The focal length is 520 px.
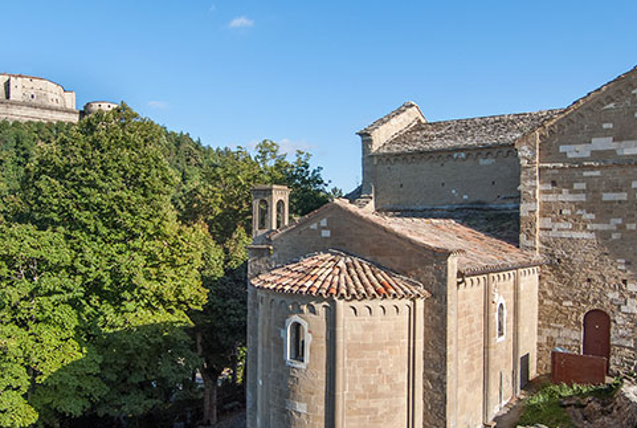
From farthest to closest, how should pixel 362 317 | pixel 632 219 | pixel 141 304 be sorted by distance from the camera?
pixel 141 304
pixel 632 219
pixel 362 317

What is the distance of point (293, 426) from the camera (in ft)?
41.6

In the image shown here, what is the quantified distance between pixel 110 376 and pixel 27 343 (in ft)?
11.3

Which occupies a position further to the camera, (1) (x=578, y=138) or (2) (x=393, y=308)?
(1) (x=578, y=138)

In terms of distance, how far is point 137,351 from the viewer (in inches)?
833

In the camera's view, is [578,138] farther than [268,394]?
Yes

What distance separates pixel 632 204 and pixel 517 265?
4.33 m

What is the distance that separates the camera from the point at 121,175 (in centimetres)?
2252

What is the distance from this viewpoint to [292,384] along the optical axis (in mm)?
12702

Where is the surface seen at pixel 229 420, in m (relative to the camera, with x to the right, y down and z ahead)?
(-4.70, 10.87, 27.12)

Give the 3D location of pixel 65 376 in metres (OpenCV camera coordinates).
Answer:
(-9.47, 6.11, 18.79)

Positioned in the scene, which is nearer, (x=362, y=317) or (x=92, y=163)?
(x=362, y=317)

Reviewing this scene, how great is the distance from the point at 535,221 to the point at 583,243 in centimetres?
161

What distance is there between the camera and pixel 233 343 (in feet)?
88.6

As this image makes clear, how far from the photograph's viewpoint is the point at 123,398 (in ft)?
68.8

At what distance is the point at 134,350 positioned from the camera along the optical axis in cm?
2093

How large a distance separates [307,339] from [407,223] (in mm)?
5258

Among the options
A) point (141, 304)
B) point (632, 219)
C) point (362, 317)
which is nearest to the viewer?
point (362, 317)

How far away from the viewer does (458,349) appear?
13.7 m

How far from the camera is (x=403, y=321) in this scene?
1287cm

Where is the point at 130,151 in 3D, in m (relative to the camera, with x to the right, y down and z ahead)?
(-8.63, -2.85, 23.27)

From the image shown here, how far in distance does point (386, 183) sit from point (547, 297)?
30.0 feet

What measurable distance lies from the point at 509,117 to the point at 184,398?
72.2 feet
